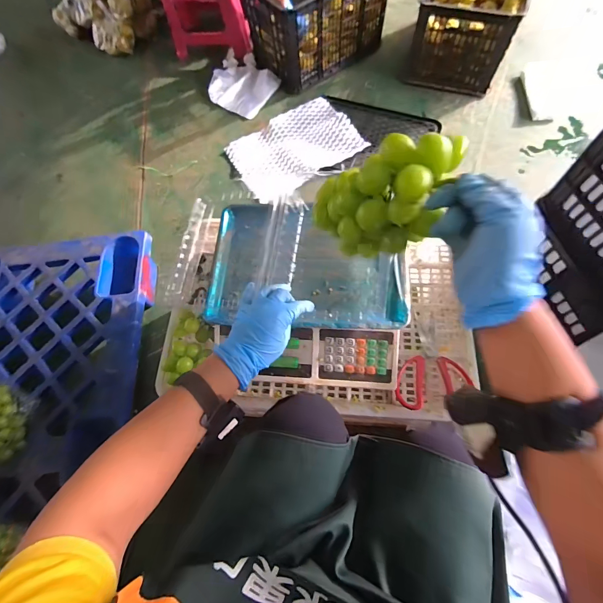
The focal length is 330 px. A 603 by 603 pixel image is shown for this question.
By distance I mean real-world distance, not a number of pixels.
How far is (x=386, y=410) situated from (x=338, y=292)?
22.3 cm

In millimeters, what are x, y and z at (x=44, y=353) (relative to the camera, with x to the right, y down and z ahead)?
(-689, 138, 877)

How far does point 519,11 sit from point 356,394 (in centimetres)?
143.4

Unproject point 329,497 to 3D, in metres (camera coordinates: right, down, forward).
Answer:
(0.036, 0.255, 0.426)

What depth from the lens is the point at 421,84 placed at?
1.297m

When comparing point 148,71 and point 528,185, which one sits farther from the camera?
point 148,71

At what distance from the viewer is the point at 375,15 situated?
52.24 inches

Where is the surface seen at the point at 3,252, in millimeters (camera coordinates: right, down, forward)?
(-919, -151, 1007)

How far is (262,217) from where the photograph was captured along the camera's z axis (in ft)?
2.070

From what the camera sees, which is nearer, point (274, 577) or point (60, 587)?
point (60, 587)

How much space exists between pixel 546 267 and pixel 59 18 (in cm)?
229.3

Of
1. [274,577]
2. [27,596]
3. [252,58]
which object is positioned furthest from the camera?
[252,58]

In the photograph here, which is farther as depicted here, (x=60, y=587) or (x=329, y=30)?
(x=329, y=30)

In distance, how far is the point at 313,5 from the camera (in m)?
1.136

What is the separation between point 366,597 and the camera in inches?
14.57

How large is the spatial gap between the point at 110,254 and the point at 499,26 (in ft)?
4.851

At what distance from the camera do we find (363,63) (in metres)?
1.422

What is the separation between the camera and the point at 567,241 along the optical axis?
71.1 centimetres

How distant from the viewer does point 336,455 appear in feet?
1.437

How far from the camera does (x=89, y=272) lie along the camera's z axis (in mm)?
1006

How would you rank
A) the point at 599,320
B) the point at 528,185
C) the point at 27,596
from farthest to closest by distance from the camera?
the point at 528,185, the point at 599,320, the point at 27,596

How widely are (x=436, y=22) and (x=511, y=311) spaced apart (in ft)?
4.492

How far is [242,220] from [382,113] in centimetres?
99.4
